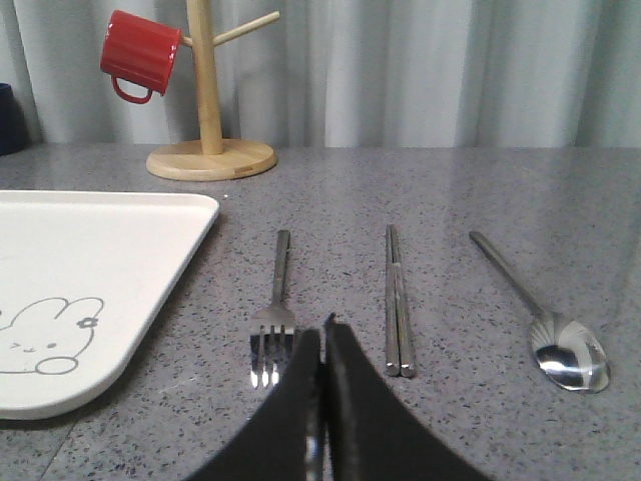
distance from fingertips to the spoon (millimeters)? 187
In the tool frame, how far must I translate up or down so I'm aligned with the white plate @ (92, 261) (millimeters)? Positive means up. -76
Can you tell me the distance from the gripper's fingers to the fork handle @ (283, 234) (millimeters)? 284
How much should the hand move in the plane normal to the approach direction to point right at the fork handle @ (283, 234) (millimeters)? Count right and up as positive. (-32, -73)
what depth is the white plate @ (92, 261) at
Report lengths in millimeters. 358
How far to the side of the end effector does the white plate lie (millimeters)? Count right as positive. -167
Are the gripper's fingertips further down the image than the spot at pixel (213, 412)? no
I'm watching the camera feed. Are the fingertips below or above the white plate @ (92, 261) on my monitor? below
